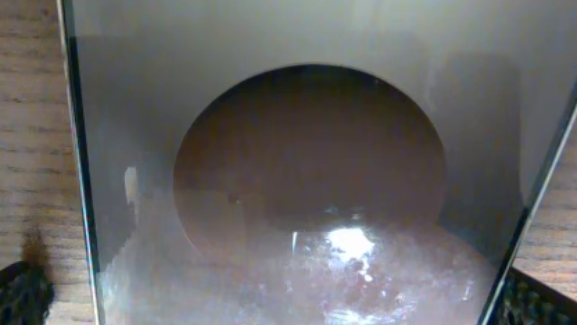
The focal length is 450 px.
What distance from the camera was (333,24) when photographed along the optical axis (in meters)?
0.069

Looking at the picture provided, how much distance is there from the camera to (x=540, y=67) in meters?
0.075

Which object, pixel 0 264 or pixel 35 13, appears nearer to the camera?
pixel 35 13

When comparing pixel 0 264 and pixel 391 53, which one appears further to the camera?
pixel 0 264

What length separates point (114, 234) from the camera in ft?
0.283

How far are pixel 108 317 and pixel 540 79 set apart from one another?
96mm

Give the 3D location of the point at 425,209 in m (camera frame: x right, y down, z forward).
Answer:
(0.025, 0.008, 0.086)

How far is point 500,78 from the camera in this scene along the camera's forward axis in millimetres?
75

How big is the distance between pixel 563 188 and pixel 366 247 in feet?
0.133

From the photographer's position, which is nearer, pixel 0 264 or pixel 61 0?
pixel 61 0

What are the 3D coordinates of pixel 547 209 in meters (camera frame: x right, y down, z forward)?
(0.052, 0.009, 0.093)

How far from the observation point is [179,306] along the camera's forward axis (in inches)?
3.74

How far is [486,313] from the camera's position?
0.095 metres

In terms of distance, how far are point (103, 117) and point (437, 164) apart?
5.9 cm

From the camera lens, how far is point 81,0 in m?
0.065

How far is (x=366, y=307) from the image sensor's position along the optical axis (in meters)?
0.096

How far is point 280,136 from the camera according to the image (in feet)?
0.253

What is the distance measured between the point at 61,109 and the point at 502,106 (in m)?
0.076

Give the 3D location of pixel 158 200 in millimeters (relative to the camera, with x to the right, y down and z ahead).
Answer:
(-24, 7, 83)

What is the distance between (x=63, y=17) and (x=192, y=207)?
0.039 m
